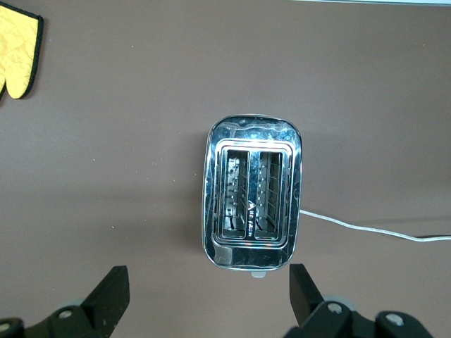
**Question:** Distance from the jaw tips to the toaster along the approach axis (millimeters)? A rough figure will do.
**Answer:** 269mm in the pointing direction.

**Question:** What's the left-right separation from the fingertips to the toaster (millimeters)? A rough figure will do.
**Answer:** Best guess: 54mm to the right.

